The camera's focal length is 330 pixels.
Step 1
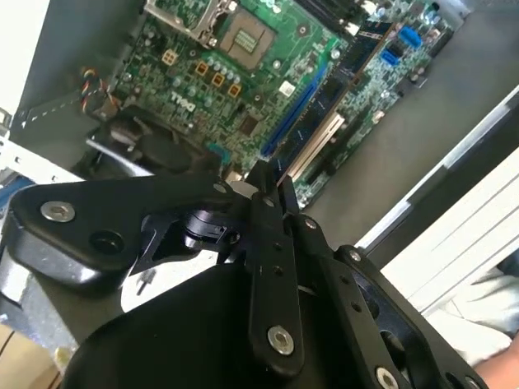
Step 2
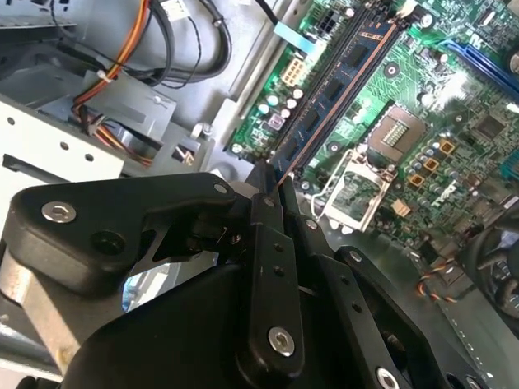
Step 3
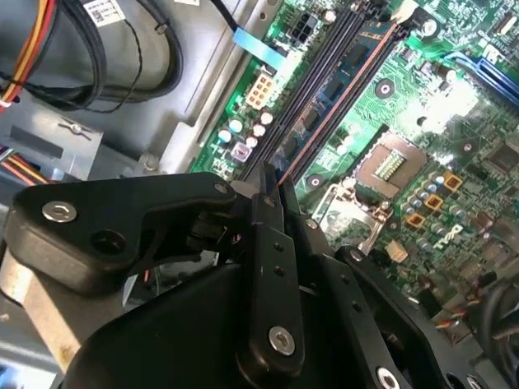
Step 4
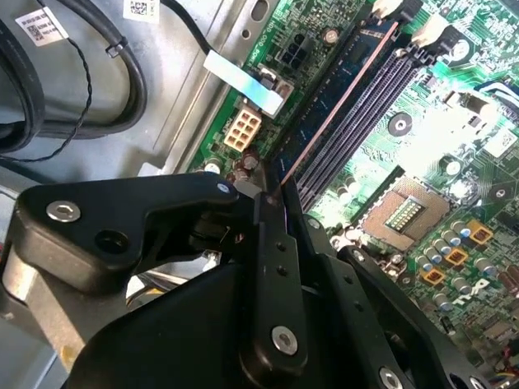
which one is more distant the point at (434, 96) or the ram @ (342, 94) point at (434, 96)
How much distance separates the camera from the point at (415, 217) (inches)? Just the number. 7.3
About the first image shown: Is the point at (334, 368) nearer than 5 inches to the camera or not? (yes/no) yes
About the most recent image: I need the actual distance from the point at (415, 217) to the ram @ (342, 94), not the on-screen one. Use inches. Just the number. 3.9
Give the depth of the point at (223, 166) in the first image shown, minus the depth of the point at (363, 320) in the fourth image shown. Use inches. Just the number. 11.2
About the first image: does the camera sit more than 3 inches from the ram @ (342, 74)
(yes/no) yes
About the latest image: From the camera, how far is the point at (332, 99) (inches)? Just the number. 5.1
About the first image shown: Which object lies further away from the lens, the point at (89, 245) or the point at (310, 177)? point at (310, 177)
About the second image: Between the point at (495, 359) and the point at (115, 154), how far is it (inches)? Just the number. 11.7
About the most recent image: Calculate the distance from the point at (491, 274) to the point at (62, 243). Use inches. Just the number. 9.5
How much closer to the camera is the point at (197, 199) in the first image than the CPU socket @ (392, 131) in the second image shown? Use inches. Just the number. 6.9
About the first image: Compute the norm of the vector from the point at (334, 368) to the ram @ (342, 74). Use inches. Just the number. 4.7
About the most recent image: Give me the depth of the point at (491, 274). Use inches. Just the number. 8.2
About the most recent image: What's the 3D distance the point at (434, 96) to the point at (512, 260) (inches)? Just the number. 5.0
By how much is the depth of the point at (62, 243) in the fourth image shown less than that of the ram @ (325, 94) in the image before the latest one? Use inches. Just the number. 5.4
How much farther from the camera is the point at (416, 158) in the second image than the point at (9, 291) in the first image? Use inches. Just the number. 8.6
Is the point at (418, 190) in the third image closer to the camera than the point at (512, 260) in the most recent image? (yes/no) no
